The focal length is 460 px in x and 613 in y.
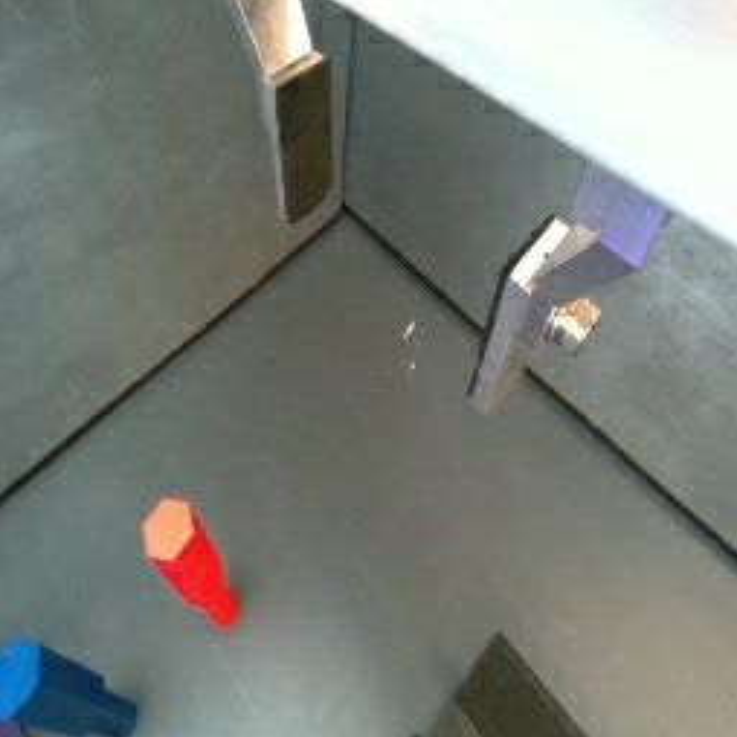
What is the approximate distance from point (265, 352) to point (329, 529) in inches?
4.93

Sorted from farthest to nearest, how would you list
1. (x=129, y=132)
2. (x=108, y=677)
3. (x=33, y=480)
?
(x=129, y=132)
(x=33, y=480)
(x=108, y=677)

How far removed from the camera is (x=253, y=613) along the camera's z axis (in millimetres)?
274

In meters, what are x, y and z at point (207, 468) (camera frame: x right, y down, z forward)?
(-0.114, 0.053, 0.318)

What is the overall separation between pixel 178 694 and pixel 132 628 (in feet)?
0.14

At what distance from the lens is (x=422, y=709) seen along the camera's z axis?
25.3 centimetres

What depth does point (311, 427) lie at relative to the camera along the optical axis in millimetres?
335

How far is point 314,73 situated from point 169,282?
0.875 ft

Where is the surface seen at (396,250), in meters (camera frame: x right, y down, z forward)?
(0.025, -0.082, 0.422)

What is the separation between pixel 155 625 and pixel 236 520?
0.07 metres

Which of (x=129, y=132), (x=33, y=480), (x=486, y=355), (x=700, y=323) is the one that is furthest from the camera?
(x=129, y=132)

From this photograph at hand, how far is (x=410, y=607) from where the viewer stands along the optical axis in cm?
27.7

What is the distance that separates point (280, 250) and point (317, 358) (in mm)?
91

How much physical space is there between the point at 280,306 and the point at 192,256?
0.248 ft

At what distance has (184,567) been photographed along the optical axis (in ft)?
0.64

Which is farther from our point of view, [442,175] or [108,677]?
[442,175]

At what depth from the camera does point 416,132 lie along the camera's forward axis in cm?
38.0

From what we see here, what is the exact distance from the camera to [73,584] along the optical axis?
0.918 feet

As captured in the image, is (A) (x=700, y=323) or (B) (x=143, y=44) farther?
(B) (x=143, y=44)

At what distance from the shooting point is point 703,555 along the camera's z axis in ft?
0.97

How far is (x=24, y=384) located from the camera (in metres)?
0.30

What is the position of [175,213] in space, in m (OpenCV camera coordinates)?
(-0.151, -0.091, 0.352)

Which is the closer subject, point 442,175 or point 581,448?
point 581,448
